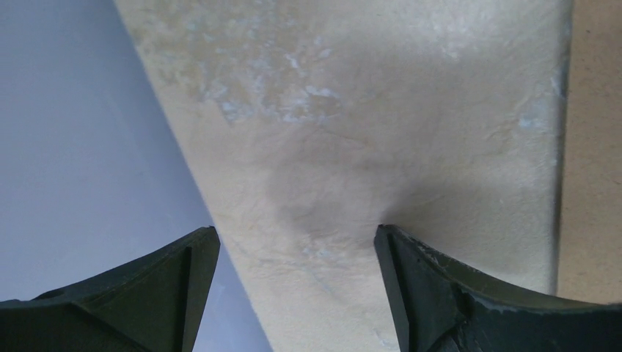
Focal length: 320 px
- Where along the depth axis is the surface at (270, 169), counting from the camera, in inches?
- 6.8 in.
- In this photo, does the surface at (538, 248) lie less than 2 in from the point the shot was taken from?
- No.
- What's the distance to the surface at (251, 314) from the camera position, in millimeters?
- 251 mm.
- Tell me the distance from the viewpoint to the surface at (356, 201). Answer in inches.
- 6.0 in.
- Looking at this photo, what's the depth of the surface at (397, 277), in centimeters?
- 13.0 cm.
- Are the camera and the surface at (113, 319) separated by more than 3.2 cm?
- Yes.
